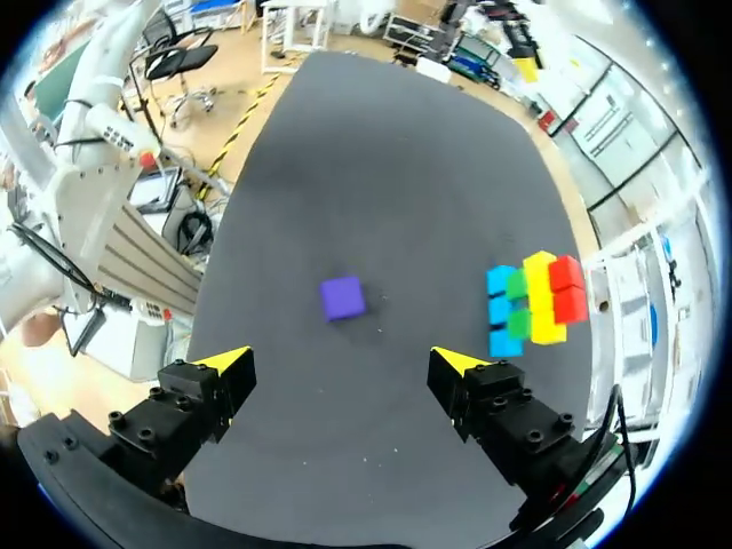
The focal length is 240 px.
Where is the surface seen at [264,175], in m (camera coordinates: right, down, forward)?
(-0.098, -0.103, 0.249)

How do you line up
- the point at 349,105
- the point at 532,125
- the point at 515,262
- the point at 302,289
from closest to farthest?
the point at 302,289, the point at 515,262, the point at 349,105, the point at 532,125

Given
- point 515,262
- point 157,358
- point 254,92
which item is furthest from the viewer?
point 254,92

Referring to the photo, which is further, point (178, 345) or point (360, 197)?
point (178, 345)

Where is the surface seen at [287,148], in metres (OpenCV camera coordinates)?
(-0.079, -0.148, 0.270)

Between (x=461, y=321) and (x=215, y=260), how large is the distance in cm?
25.9

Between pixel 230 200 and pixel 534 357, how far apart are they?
16.73 inches

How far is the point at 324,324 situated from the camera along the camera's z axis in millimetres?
209

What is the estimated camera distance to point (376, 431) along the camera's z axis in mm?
183

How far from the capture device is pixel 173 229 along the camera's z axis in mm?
758

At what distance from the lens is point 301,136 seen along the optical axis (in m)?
0.281

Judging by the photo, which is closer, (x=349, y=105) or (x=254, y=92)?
(x=349, y=105)

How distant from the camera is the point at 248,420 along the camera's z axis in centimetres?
16.5

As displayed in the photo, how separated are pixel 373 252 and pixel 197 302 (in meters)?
0.179

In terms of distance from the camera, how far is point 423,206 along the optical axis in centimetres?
27.8

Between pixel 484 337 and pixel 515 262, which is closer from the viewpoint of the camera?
pixel 484 337

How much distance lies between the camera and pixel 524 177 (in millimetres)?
372

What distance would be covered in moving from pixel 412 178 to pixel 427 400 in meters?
0.260

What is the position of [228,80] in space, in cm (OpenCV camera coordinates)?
(-119.7, -181.6, 160.2)

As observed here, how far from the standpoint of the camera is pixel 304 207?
0.803ft

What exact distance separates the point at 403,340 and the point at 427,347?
0.027 metres

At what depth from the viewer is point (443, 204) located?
0.288 m

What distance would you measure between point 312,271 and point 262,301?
5.4 centimetres
